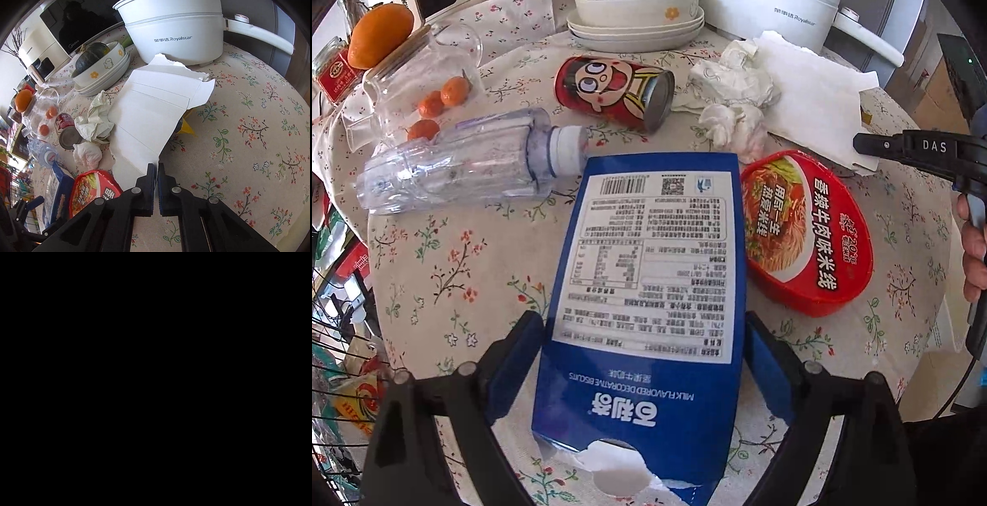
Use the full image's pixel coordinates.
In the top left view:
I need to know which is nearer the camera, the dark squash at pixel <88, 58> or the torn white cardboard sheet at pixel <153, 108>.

the torn white cardboard sheet

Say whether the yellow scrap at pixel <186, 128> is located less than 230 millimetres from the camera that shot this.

yes

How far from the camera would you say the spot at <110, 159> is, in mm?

~170 millimetres

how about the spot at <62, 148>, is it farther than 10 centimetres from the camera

yes

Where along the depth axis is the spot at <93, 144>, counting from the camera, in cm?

~16.5 centimetres

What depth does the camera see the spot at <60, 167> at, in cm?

~16.5 centimetres

